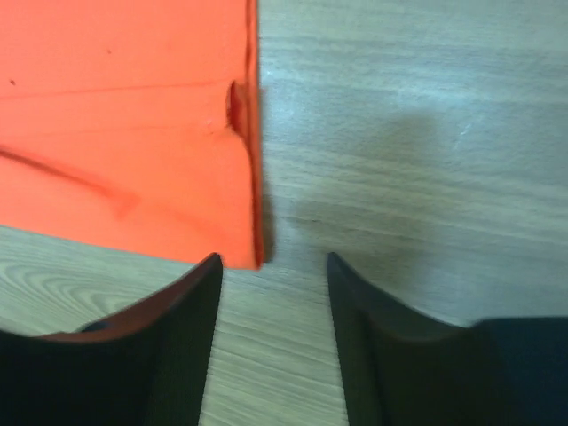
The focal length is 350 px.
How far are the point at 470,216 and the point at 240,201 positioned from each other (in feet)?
0.37

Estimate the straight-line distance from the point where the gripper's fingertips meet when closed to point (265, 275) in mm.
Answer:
56

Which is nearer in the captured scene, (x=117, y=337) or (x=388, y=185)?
(x=117, y=337)

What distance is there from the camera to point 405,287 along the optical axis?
179 millimetres

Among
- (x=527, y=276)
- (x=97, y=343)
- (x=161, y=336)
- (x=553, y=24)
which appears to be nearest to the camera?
(x=97, y=343)

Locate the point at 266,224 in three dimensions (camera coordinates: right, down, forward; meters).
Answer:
(-0.011, 0.005, 0.195)

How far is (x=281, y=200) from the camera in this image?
7.44 inches

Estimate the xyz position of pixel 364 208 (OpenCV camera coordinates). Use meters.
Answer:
(0.039, -0.004, 0.177)

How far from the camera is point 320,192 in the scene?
0.18m

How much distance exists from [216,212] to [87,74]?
114 mm

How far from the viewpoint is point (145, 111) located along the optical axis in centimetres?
19.7

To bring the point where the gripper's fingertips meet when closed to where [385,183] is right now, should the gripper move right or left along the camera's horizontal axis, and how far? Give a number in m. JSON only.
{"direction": "right", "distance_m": 0.054}

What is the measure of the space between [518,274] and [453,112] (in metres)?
0.08

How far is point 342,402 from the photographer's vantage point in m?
0.10

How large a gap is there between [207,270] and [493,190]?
0.426 ft

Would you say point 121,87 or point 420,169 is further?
point 121,87

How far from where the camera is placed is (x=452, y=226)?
16.6cm

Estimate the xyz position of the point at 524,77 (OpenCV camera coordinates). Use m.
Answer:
(0.100, -0.058, 0.145)

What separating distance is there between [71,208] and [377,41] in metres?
0.22

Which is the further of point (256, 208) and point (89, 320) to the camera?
point (89, 320)

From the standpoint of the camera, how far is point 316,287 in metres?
0.19

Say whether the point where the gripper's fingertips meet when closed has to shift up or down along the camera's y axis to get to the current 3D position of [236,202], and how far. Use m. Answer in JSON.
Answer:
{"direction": "up", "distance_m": 0.026}

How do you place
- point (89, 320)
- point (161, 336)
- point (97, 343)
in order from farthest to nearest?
point (89, 320)
point (161, 336)
point (97, 343)

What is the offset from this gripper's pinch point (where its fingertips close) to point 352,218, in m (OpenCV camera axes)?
(0.039, -0.018, 0.030)

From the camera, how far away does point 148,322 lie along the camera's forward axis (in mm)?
78

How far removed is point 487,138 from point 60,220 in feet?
0.87

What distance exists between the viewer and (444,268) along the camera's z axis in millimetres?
171
